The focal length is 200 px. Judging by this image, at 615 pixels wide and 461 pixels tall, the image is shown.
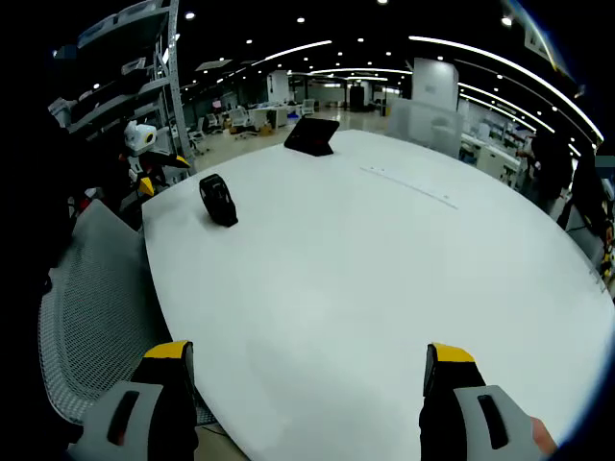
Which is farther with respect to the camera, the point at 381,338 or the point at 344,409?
the point at 381,338

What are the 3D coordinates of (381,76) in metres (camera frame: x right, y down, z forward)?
(2.100, -4.904, 4.164)

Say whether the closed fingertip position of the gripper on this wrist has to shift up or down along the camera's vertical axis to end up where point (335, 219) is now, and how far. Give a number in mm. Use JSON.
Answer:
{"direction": "up", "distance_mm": 105}

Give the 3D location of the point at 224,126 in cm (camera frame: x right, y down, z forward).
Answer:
(-225.5, -310.4, 437.5)

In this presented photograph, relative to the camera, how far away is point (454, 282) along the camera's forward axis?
0.770 feet

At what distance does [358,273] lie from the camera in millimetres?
263

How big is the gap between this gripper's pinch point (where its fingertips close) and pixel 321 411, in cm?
9.3

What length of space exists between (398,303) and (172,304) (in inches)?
11.83

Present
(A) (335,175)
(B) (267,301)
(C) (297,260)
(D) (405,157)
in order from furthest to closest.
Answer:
1. (D) (405,157)
2. (A) (335,175)
3. (C) (297,260)
4. (B) (267,301)

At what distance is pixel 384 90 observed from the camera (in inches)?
169.74

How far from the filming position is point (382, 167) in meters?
0.531

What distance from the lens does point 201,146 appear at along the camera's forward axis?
381.3 centimetres

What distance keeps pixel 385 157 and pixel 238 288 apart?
23.90 inches

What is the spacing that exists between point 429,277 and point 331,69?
6.952 metres

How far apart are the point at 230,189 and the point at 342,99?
640.3 cm

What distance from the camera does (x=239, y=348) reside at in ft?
0.626

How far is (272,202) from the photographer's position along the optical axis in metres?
0.408

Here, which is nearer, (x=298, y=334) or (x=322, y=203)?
(x=298, y=334)

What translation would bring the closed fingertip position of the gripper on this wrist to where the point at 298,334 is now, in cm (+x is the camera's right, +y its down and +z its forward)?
(-1.7, 3.6, 7.8)

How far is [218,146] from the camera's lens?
3.550m

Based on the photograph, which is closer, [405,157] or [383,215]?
[383,215]

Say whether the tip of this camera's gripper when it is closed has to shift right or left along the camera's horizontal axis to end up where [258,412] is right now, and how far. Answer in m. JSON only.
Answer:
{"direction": "left", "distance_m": 0.053}

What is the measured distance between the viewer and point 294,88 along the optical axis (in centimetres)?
490.0

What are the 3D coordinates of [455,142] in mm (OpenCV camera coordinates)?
(809, -567, 819)

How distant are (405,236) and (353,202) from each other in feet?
0.423

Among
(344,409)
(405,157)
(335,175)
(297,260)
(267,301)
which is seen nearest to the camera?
(344,409)

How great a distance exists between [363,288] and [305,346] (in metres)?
0.102
